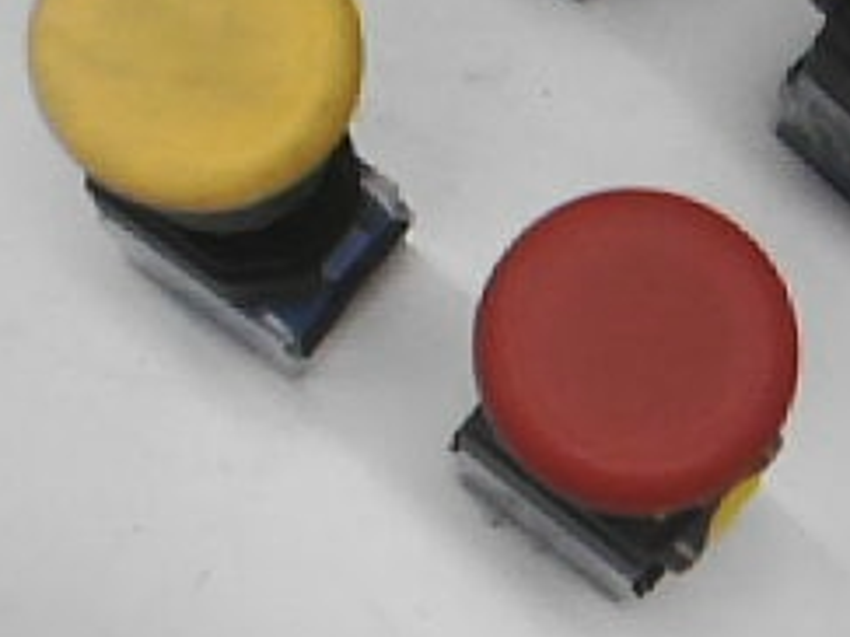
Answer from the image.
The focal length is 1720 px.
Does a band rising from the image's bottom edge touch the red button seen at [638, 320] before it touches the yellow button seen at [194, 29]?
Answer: yes
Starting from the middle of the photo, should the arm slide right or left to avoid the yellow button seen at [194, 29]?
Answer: right
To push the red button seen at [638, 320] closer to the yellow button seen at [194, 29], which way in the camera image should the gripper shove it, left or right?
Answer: left
